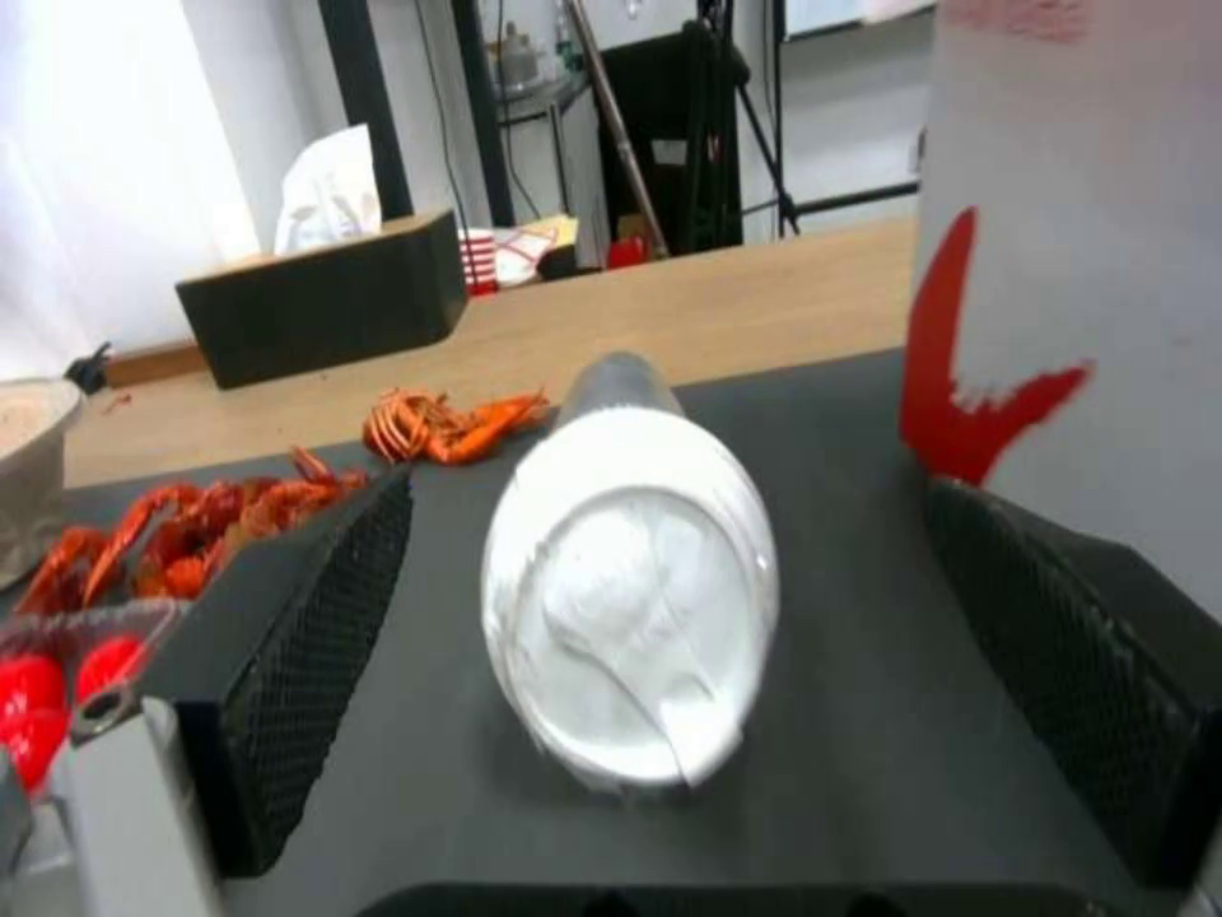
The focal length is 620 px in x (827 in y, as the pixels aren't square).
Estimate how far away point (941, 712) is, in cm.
20.0
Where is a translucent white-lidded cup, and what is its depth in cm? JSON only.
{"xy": [634, 594], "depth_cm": 17.5}
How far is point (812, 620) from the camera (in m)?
0.239
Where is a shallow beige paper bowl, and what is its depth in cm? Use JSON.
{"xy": [40, 488], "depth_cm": 35.8}
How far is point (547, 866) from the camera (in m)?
0.188
